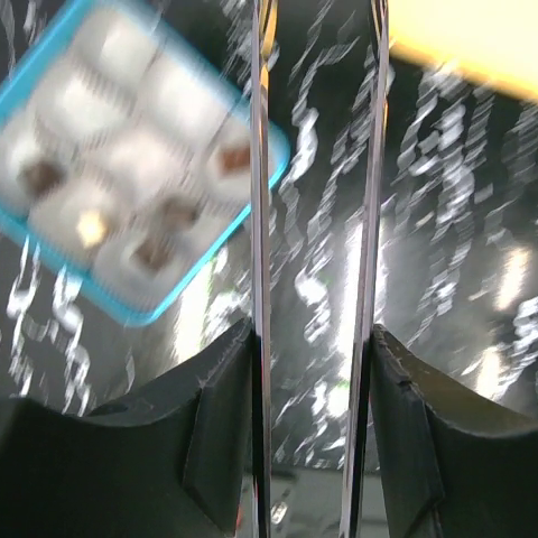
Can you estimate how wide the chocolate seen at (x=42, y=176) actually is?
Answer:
1.2 in
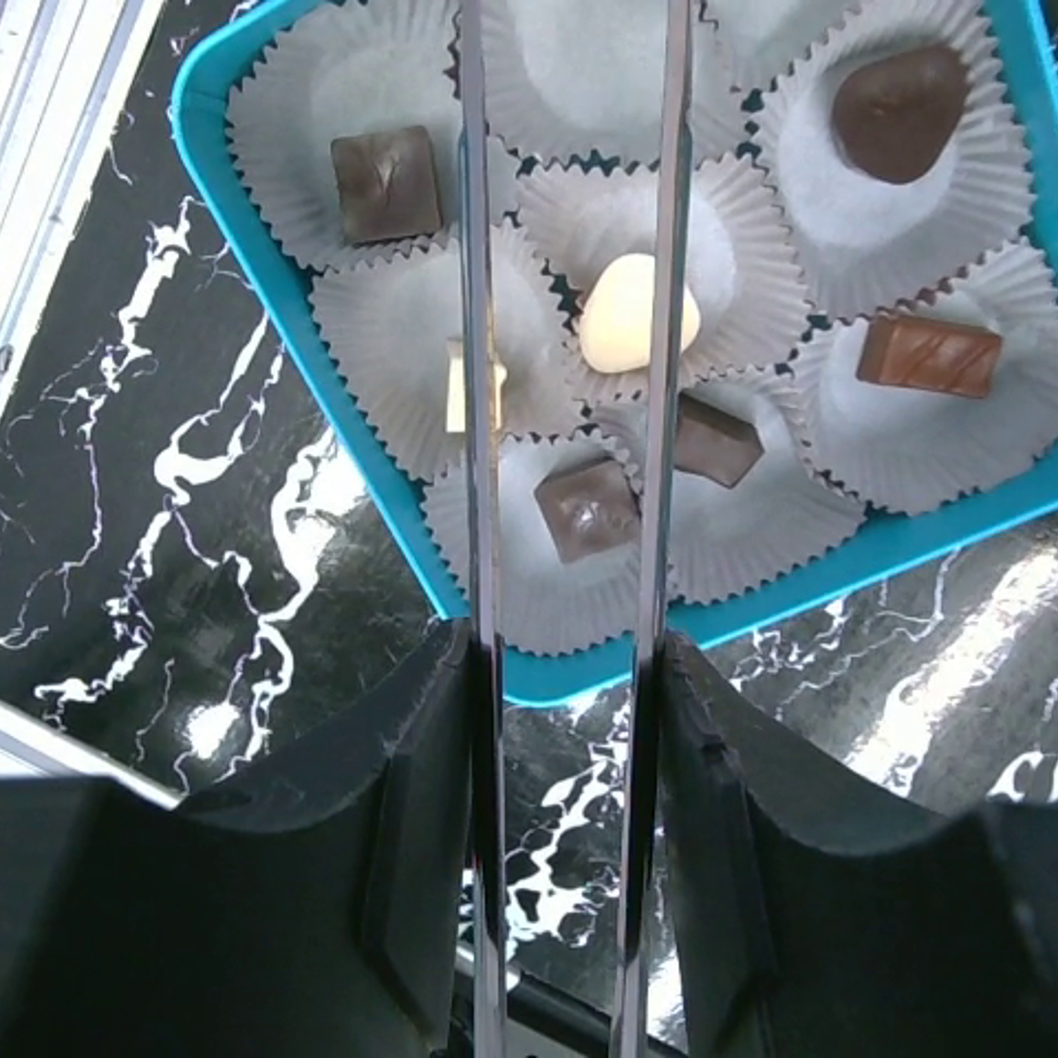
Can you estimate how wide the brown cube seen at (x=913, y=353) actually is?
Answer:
0.7 in
